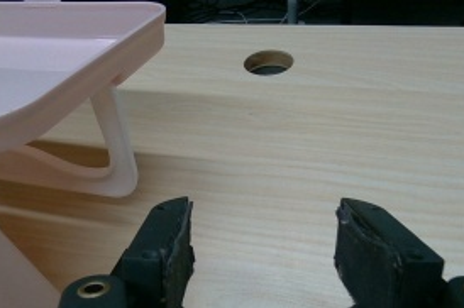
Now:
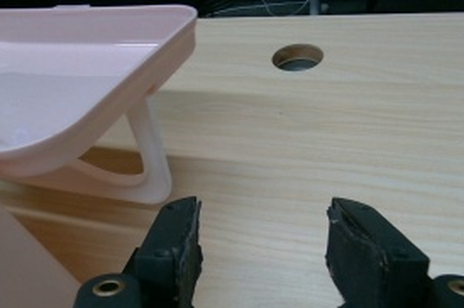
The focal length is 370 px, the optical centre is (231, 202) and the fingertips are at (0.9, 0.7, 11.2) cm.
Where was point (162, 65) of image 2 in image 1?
[129, 56]
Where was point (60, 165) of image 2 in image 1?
[17, 145]
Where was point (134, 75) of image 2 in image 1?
[99, 61]
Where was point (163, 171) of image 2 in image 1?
[129, 164]
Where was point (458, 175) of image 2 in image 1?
[416, 173]
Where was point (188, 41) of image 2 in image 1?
[157, 35]
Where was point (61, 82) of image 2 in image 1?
[28, 73]
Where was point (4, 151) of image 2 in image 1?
out of view
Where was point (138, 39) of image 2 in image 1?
[106, 35]
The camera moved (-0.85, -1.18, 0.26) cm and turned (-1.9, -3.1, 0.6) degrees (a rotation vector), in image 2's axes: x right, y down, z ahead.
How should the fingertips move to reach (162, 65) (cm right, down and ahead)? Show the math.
Same point in image 1: (129, 56)
Lens distortion: small
With the camera's turn undone = (129, 56) rotated by (1.9, 3.1, -0.6) degrees = (147, 45)
Disparity in y = 45 − 65 = -20 px
Pixels from centre = 45 − 202 = -157 px
Depth = (focal length × move down − pixels from centre × move ahead) / disparity = (370 × (-1.18) − (-157) × 0.26) / (-20) = (-436.6 − (-40.82)) / (-20) = -395.78 / (-20) = 19.8 cm
Right of the camera = (x − centre x) × depth / focal length = (162 − 231) × 19.8 / 370 = -3.7 cm
Down from the camera = (y − centre y) × depth / focal length = (65 − 202) × 19.8 / 370 = -7.3 cm
Offset = (right, down, depth) − fingertips = (-3.7, -7.3, 19.8) − (0.9, 0.7, 11.2) = (-4.6, -8.0, 8.6) cm
Between the fingers? no
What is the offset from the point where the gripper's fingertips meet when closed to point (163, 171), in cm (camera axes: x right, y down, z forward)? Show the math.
Same point in image 1: (129, 164)
Lens distortion: small
With the camera's turn undone = (129, 164) rotated by (1.9, 3.1, -0.6) degrees = (149, 153)
Disparity in y = 153 − 171 = -18 px
Pixels from centre = 153 − 202 = -49 px
Depth = (focal length × move down − pixels from centre × move ahead) / disparity = (370 × (-1.18) − (-49) × 0.26) / (-18) = (-436.6 − (-12.74)) / (-18) = -423.86 / (-18) = 23.5 cm
Right of the camera = (x − centre x) × depth / focal length = (163 − 231) × 23.5 / 370 = -4.3 cm
Down from the camera = (y − centre y) × depth / focal length = (171 − 202) × 23.5 / 370 = -2.0 cm
Offset = (right, down, depth) − fingertips = (-4.3, -2.0, 23.5) − (0.9, 0.7, 11.2) = (-5.2, -2.7, 12.3) cm
Between the fingers? no
